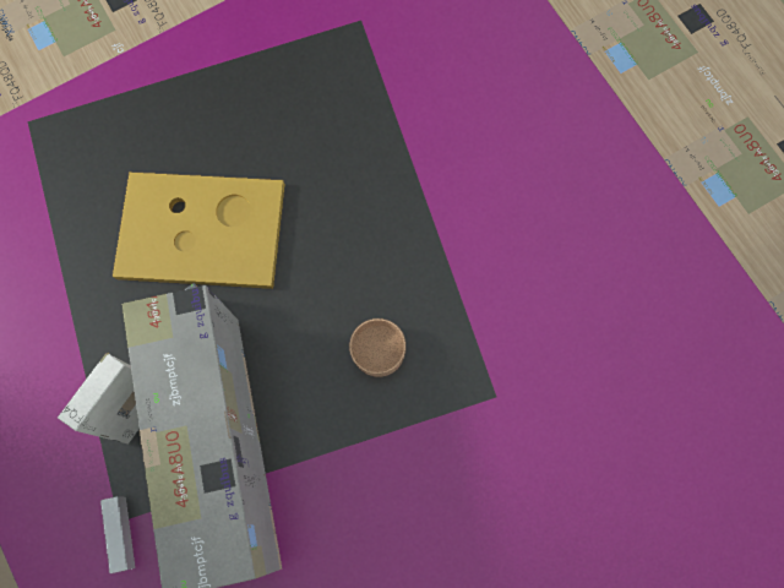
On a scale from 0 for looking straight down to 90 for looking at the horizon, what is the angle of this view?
approx. 15°
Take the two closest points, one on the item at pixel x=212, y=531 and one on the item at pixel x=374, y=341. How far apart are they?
approx. 0.099 meters
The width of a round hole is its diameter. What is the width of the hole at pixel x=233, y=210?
approx. 0.034 meters
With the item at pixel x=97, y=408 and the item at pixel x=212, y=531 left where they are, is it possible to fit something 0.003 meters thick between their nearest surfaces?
yes
